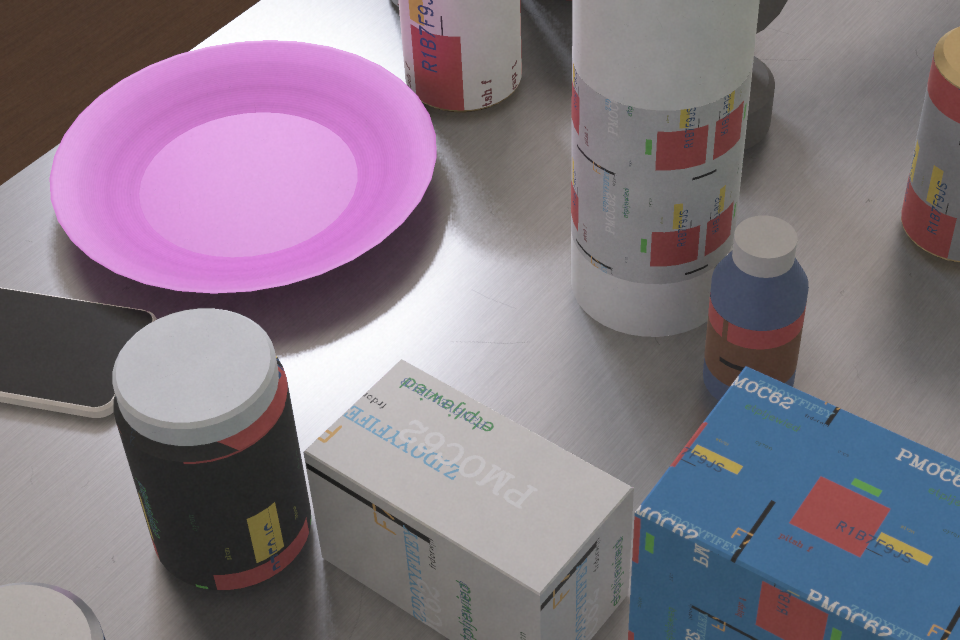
1. Range to the bottle at (x=756, y=306)?
~78.6 centimetres
2. depth of the jar at (x=212, y=447)
~69.7 centimetres
3. Not the pixel distance, the real one: how far is the spot at (x=282, y=53) from the box at (x=468, y=515)?
~43.4 centimetres
4. Depth check: is the box at (x=468, y=515) in front of the spot at (x=517, y=59) from the camera's point of view?
Yes
5. Depth ordering question: the spot at (x=282, y=53) in front of the spot at (x=774, y=369) relative to the camera?
No
6. Give an estimate of the distance between the plate at (x=243, y=166) and the jar at (x=212, y=447).
~32.0 centimetres
7. At what distance from the camera does the plate at (x=243, y=166) appear?
~98.0 centimetres
